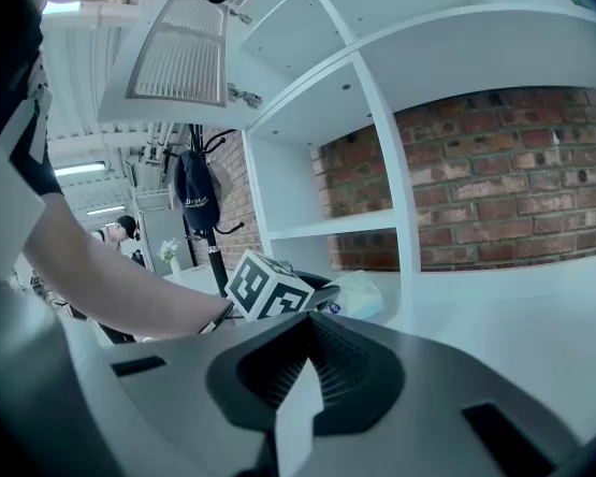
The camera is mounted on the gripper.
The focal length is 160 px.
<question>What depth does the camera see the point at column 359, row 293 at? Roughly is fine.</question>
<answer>31 cm</answer>
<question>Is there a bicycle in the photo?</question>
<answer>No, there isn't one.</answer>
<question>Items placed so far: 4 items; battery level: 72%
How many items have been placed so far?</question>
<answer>So far, 4 items have been placed.</answer>
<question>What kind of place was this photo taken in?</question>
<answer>It is an indoor room with white shelving in front of a brick wall.</answer>
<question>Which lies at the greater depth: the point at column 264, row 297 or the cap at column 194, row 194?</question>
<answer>the cap at column 194, row 194</answer>
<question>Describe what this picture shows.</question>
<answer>A wrist or gripper camera looks past a grey and black device at a white cube with black square markers, near white shelves, a brick wall, a person's arm and a stand with hats hanging on it.</answer>
